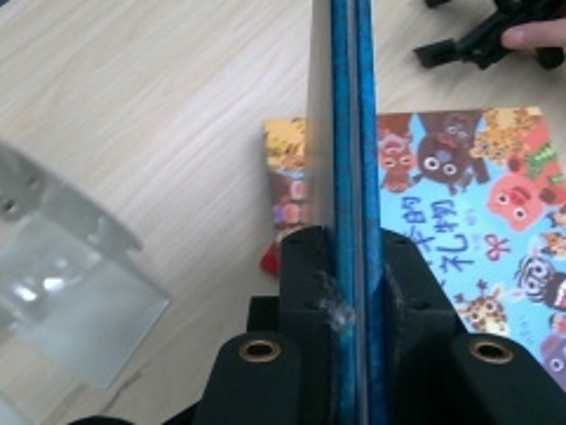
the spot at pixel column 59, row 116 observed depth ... 18.1 inches
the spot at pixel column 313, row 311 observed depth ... 3.1 inches
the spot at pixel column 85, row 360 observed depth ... 15.1 inches
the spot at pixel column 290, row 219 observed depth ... 15.9 inches
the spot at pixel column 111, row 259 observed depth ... 16.2 inches
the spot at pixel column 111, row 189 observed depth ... 17.2 inches
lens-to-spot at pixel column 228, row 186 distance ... 17.6 inches
